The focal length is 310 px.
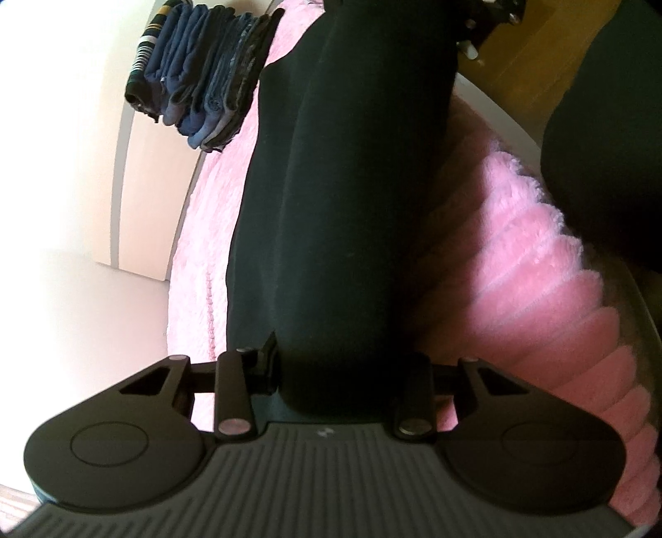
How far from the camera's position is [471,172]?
120mm

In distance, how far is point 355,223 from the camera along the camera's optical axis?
0.346 feet

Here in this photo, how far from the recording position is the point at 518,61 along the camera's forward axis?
23.80 inches

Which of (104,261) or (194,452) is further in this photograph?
(104,261)

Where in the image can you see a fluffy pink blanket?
(538, 257)

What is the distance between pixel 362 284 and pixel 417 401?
44mm

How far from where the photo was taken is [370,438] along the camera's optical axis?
2.40 inches

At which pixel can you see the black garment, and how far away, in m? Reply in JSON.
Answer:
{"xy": [352, 186], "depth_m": 0.107}

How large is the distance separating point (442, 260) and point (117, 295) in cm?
187.9

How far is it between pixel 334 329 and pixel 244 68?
732mm

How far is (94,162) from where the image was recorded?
98.4 centimetres

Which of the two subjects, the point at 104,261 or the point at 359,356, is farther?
the point at 104,261

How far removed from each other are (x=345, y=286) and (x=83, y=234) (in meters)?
1.814

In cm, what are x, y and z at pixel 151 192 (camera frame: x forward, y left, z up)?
(118.7, 76.0, 36.7)

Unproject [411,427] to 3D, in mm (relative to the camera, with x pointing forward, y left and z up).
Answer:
(63, -20, -34)

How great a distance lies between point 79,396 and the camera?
113.2 centimetres

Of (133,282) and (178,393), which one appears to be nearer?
(178,393)

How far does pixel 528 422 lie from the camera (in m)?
0.057

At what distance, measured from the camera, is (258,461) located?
0.176 ft
